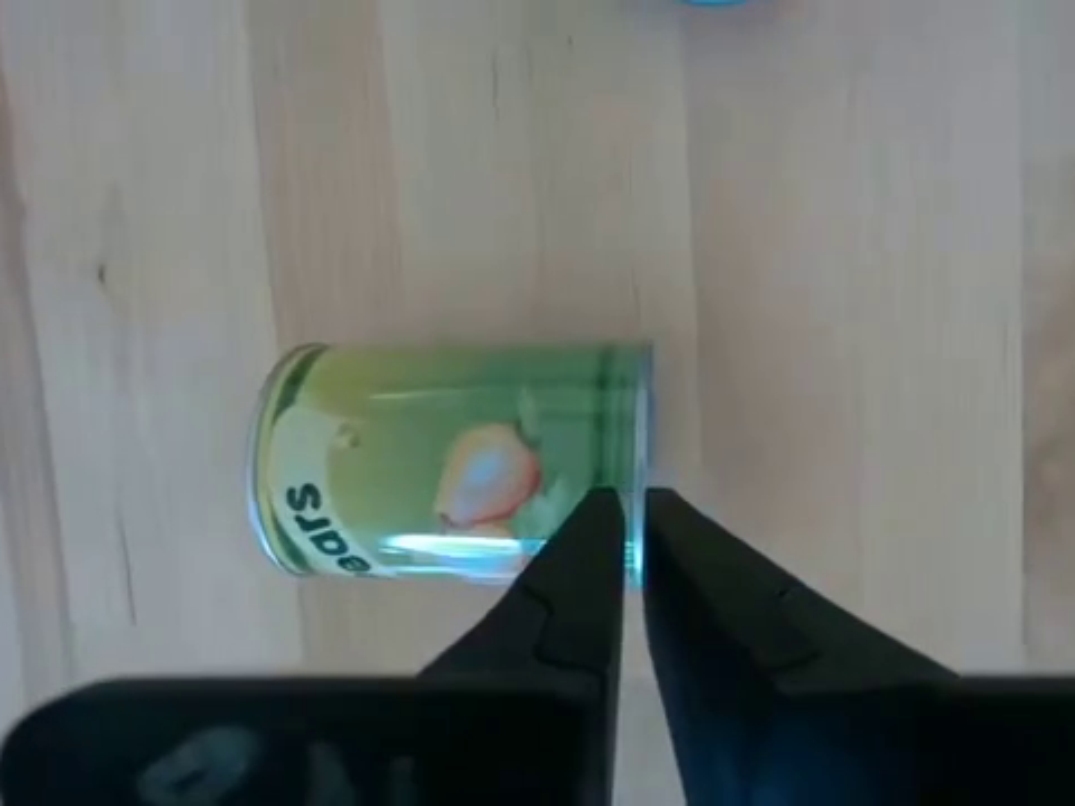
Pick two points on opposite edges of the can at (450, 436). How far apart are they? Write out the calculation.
Physical size ≈ 5.5 cm
Opposite edges: (450, 348), (450, 576)
Size in the image = 576 - 348 = 228 px
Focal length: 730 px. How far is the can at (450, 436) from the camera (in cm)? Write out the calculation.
Distance = focal length * physical size / size in the image = 730 * 5.5 / 228 = 17.6 cm
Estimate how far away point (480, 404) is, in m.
0.165
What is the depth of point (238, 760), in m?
0.035
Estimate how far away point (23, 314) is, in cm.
26.5
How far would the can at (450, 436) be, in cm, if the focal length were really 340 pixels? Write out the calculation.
Distance = focal length * physical size / size in the image = 340 * 5.5 / 228 = 8.2 cm
